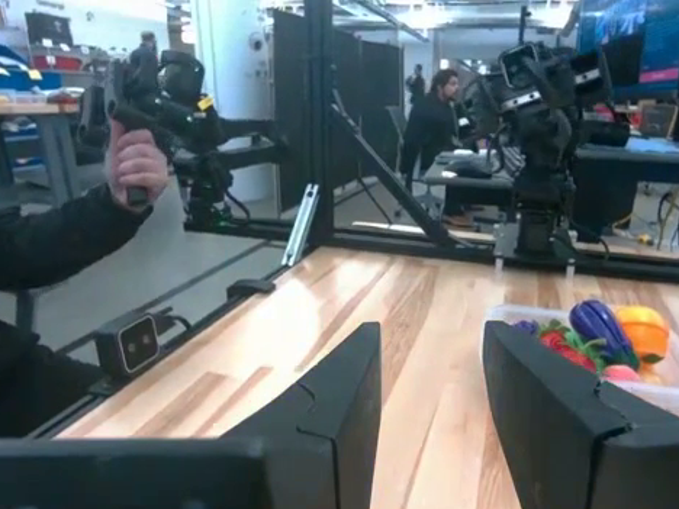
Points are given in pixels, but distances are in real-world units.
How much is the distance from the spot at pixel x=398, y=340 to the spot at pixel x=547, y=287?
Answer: Around 27.2 cm
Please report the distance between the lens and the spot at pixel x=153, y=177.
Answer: Around 61.2 cm
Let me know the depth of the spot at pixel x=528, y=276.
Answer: Around 69.2 cm
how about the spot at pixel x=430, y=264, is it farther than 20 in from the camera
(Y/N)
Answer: Y
